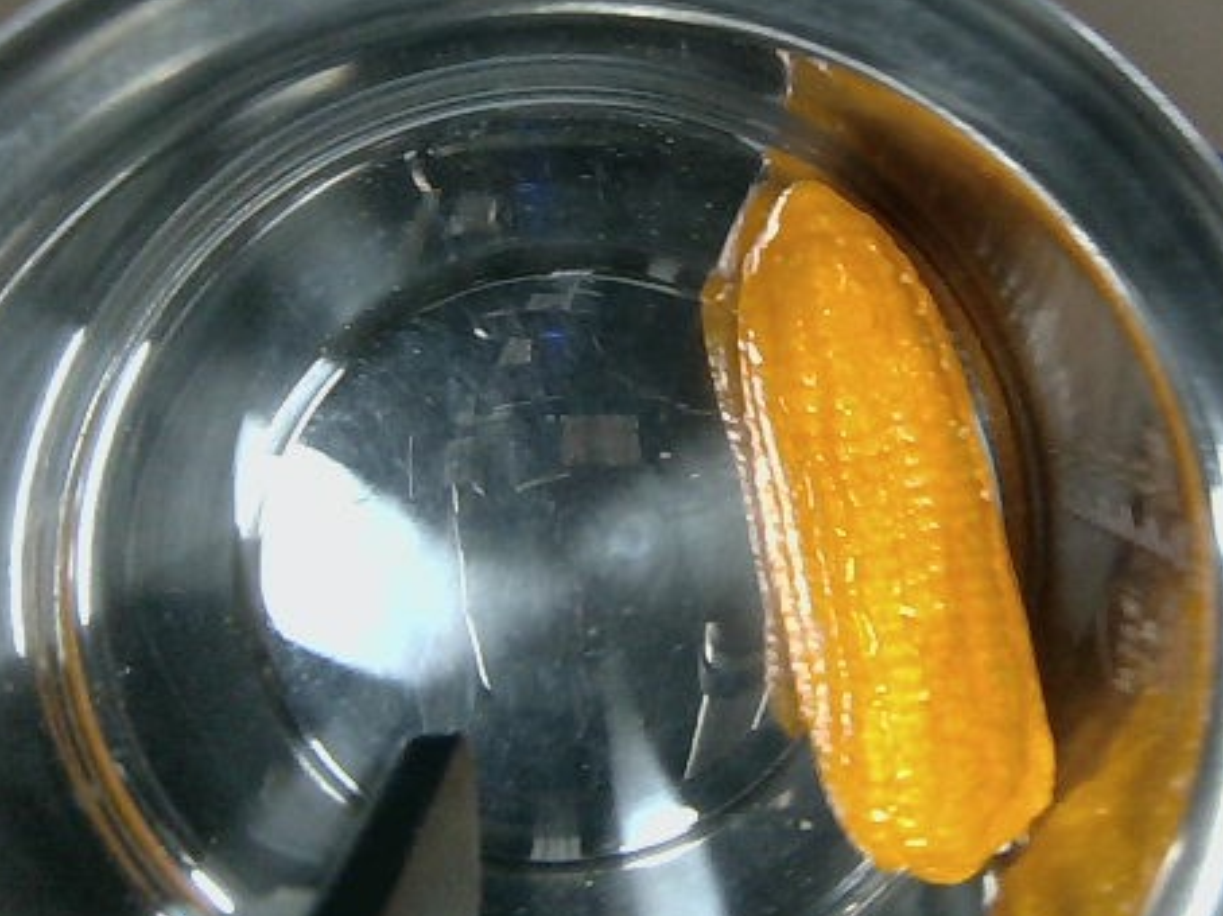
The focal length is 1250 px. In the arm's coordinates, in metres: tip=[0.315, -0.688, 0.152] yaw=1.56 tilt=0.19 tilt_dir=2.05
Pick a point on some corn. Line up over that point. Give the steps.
Corn: at (898, 642)
Where the gripper would land: (722, 570)
Error right in the picture: about 0.024 m
Error up in the picture: about -0.003 m
Picture right, in the arm's axes = (cos(yaw), sin(yaw)) = (cos(1.56), sin(1.56)) = (0.011, 1.000)
Picture up, in the arm's axes = (-sin(yaw), cos(yaw)) = (-1.000, 0.011)
Move = error right * picture right + error up * picture up = 0.024 * (0.011, 1.000) + (-0.003) * (-1.000, 0.011) = (0.003, 0.024) m
New position = tip + move = (0.315, -0.688) + (0.003, 0.024) = (0.318, -0.664) m
Length of the move = sqrt(0.003^2 + 0.024^2) = 0.024 m
Already lined up (within 0.02 m)? 0.024 >= 0.02, so no
